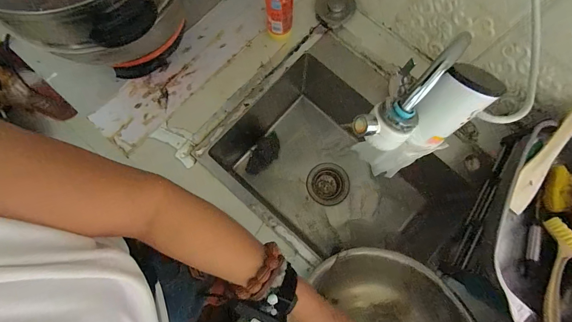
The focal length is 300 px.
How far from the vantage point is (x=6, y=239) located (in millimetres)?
170

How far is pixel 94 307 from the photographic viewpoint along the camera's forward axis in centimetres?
21.7

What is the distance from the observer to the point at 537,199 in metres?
0.49

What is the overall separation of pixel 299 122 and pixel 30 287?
0.68m

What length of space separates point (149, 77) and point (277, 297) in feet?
1.72

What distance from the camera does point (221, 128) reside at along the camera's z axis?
2.011ft

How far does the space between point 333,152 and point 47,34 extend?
2.027 ft

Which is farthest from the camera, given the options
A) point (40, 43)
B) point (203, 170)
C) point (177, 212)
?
point (203, 170)

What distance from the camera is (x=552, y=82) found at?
1.688 ft

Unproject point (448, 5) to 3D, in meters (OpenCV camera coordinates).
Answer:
(0.287, -0.274, 0.529)

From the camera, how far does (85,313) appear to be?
0.21 meters

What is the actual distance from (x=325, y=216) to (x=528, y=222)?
41.2cm

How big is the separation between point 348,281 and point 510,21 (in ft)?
1.64

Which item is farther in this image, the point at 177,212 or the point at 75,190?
the point at 177,212

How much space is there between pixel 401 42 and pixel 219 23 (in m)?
0.41

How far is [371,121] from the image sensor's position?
0.36 meters

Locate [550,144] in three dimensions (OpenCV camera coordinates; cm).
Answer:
(43.0, -2.7, 48.7)

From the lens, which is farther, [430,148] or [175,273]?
[175,273]

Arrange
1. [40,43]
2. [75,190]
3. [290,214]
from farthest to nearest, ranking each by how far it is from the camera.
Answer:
[290,214], [40,43], [75,190]

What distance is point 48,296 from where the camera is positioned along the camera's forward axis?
191 millimetres

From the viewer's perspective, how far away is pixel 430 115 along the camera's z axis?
0.37 meters

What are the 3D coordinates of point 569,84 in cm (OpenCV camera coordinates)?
(46.9, -12.5, 49.5)

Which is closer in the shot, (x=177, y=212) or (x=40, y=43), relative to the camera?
(x=177, y=212)
